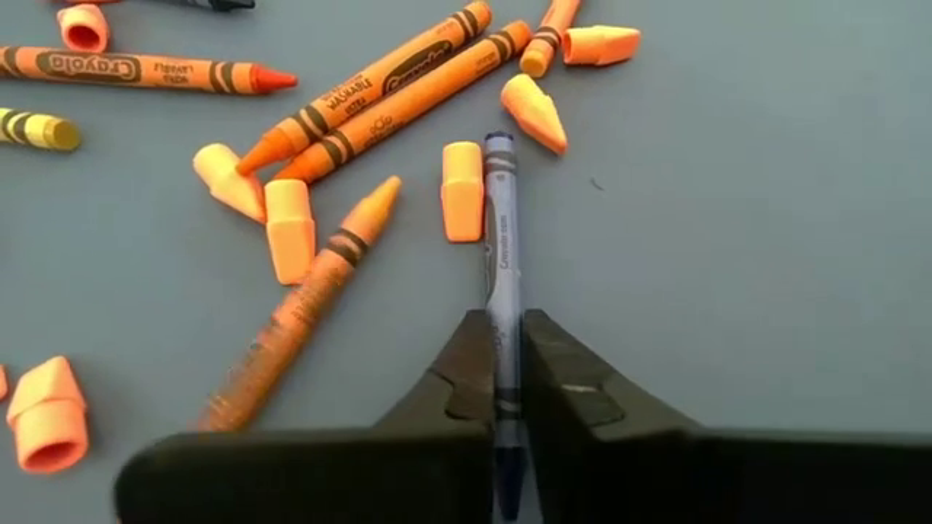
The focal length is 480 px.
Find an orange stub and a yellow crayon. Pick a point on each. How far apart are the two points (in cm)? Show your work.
Orange stub: at (289, 226), depth ≈ 11.3 cm
Yellow crayon: at (44, 131), depth ≈ 12.3 cm
Offset across the image ≈ 7.3 cm
Depth offset = 12.3 − 11.3 = 1.0 cm
Distance = √(offset across the image² + depth offset²) = √(7.3² + 1.0²) = 7.4 cm
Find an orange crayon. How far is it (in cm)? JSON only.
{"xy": [367, 130], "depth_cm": 12.8}
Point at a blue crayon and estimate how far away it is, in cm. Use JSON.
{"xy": [503, 271], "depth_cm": 11.2}
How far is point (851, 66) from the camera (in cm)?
15.4
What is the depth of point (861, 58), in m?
0.156
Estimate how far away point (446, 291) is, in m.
0.117
